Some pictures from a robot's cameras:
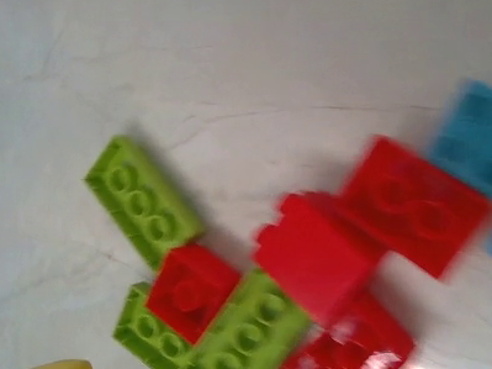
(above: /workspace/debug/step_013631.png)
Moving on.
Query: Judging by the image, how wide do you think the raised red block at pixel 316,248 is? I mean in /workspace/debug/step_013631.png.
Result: 3.9 cm
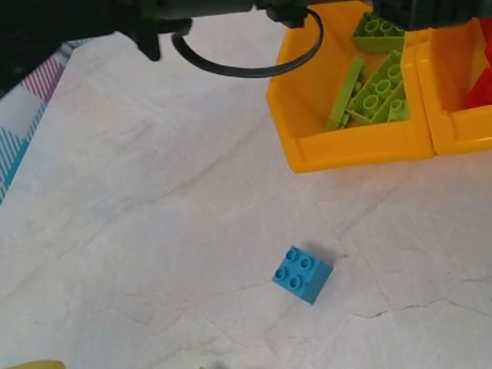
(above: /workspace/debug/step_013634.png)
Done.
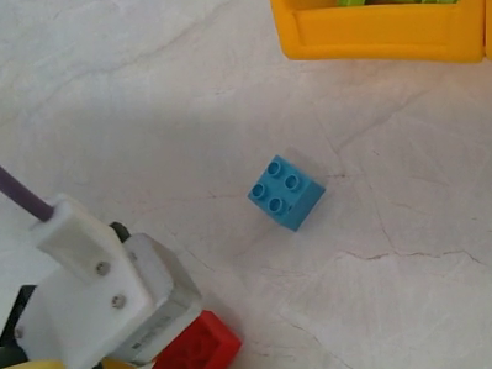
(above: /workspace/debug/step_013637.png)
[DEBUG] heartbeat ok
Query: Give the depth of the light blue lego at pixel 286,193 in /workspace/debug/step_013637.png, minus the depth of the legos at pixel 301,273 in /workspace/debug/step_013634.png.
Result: -7.5 cm
